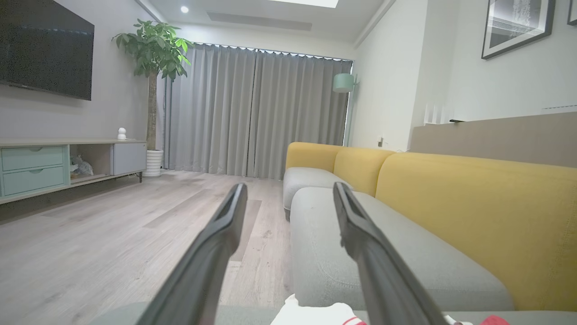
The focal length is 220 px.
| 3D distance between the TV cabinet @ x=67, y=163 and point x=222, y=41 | 2.74 m |
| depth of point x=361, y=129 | 2.93 m |
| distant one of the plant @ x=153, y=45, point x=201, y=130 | point x=201, y=130 |
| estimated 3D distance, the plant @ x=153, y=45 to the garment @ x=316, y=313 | 3.20 m |
